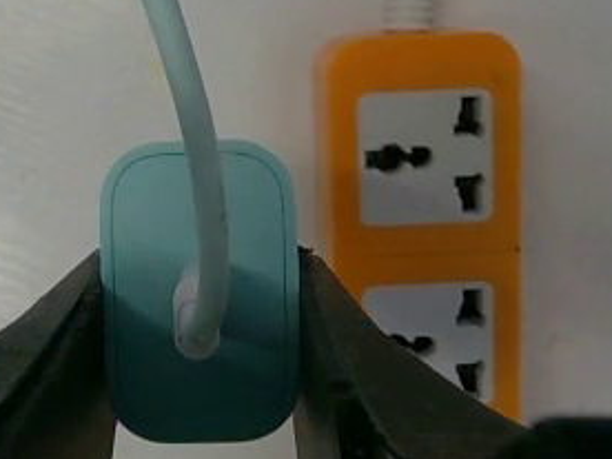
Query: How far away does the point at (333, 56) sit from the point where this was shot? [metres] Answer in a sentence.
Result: The z-distance from the camera to the point at (333, 56) is 0.215 m.
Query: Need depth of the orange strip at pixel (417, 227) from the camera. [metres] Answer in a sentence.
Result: From where the picture was taken, the orange strip at pixel (417, 227) is about 0.223 m away.
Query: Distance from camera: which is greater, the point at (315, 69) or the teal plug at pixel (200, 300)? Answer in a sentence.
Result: Between the point at (315, 69) and the teal plug at pixel (200, 300), the one lying at greater depth is the point at (315, 69).
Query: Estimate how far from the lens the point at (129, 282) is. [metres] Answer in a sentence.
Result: The camera is separated from the point at (129, 282) by 0.124 m.
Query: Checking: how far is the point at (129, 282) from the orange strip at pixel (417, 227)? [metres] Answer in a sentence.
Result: The distance separating the point at (129, 282) and the orange strip at pixel (417, 227) is roughly 0.113 m.
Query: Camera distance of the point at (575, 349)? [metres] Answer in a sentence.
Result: In camera coordinates, the point at (575, 349) has a depth of 0.269 m.
